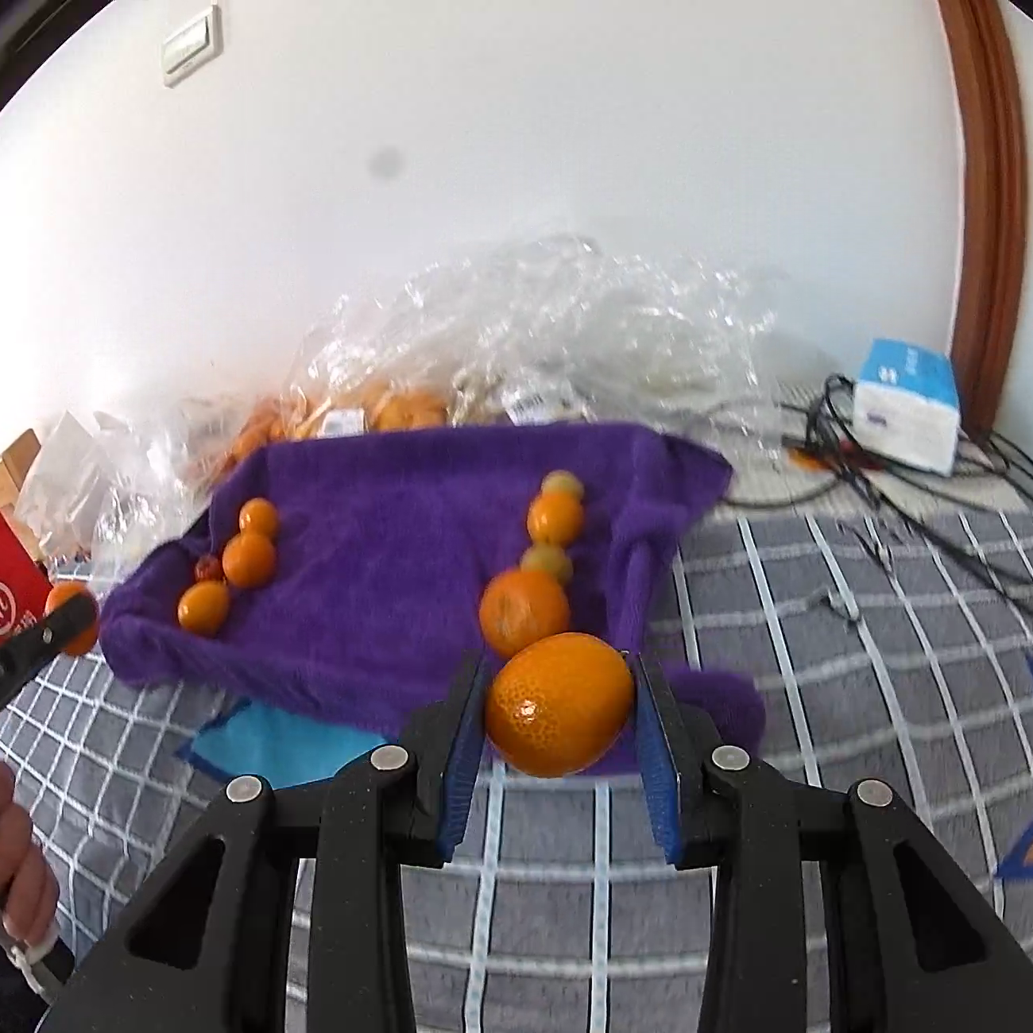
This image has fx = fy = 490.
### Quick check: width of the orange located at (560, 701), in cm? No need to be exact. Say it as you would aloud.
Three centimetres.

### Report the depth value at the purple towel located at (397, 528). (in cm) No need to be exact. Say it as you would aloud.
Thirty-one centimetres.

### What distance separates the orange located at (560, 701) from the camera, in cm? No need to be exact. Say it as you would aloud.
Ten centimetres.

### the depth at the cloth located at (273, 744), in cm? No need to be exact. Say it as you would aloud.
Twenty centimetres.

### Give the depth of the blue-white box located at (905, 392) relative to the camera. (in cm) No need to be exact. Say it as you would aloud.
Twenty-eight centimetres.

